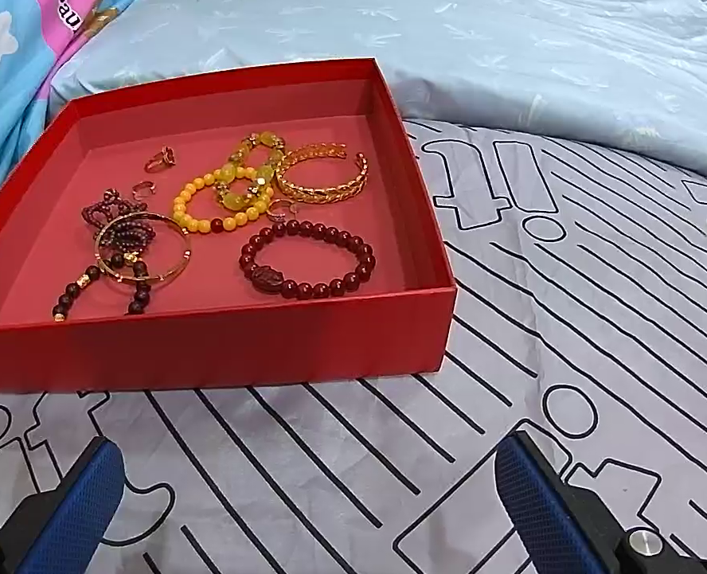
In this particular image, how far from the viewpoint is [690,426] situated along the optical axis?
0.179 metres

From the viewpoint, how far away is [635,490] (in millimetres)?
162

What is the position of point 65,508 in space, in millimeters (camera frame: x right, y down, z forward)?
(-53, 41, 74)

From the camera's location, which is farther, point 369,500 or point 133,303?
point 133,303

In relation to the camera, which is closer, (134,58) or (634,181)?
(634,181)

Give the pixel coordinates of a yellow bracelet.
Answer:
(226, 196)

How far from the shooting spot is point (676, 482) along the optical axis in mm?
162

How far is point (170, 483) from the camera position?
0.561ft

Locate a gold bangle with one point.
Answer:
(321, 177)

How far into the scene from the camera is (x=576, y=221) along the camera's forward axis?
10.85 inches

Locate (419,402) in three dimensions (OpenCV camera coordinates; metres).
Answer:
(0.027, 0.046, 0.196)

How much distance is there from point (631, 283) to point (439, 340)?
13.3 centimetres

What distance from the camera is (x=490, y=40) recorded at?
16.16 inches

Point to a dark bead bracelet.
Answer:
[106, 284]

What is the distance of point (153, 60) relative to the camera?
1.292 feet

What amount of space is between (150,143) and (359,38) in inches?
8.03

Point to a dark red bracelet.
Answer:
(306, 260)

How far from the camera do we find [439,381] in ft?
0.664

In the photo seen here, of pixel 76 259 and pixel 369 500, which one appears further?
pixel 76 259

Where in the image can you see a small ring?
(162, 158)

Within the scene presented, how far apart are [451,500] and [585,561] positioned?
106 millimetres

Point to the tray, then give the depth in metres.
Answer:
(189,360), 0.184 metres

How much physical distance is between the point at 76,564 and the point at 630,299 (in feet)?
0.851
